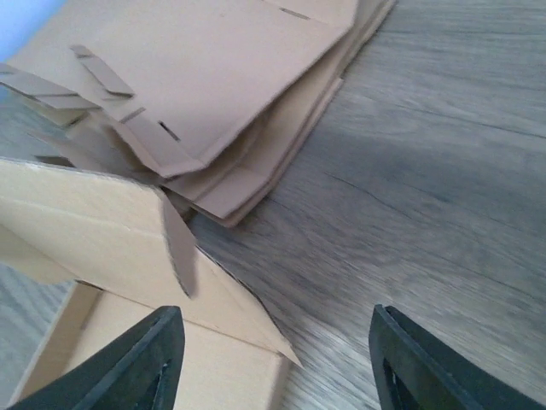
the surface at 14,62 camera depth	22.2 inches
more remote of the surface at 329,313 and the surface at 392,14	the surface at 392,14
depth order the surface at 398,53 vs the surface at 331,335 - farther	the surface at 398,53
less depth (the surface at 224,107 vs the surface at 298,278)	the surface at 298,278
